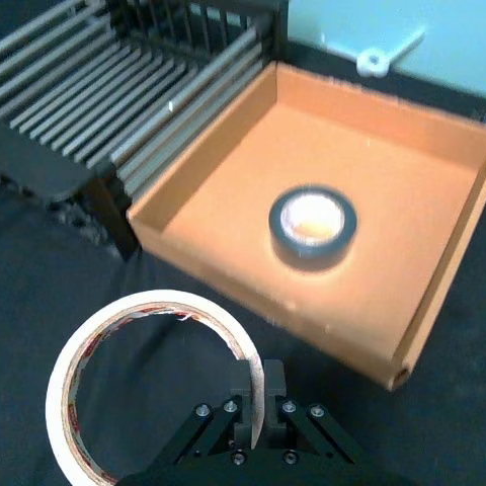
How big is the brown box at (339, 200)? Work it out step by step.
Real size ~ 20.2 cm
Opposite edges: (208, 126), (457, 267)
Apparent size = sqrt((457 - 208)**2 + (267 - 126)**2) = 286 px
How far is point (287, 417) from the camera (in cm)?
15.2
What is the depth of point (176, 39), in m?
0.416
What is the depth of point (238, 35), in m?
0.382
